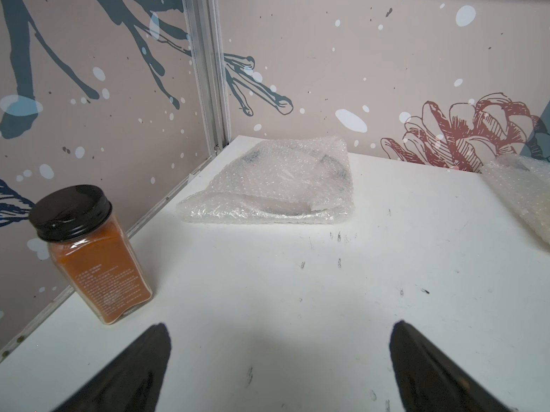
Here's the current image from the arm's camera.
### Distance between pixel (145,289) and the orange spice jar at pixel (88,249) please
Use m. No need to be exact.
0.07 metres.

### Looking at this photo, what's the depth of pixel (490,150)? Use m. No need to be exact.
0.40 metres.

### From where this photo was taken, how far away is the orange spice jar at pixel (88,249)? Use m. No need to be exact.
0.17 metres.

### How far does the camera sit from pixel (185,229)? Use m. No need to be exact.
0.30 metres.

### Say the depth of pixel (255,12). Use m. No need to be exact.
0.39 metres.

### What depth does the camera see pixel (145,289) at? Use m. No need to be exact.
0.22 metres.

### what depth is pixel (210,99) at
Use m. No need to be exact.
0.47 metres.

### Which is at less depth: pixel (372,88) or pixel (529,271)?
Pixel (529,271).

